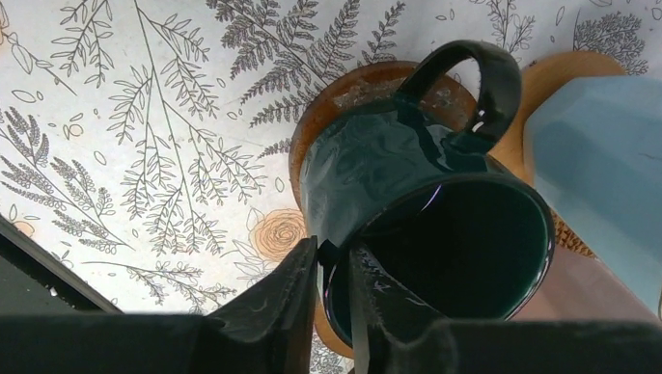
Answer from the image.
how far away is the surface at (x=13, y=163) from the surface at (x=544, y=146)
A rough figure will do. around 0.26 meters
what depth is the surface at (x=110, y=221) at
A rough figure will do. around 0.22 meters
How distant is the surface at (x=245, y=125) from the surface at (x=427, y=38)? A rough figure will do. around 0.10 meters
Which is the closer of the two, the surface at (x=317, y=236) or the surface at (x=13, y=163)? the surface at (x=317, y=236)
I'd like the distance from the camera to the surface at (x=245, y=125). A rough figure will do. around 0.21 meters
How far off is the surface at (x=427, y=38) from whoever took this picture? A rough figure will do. around 0.20 meters
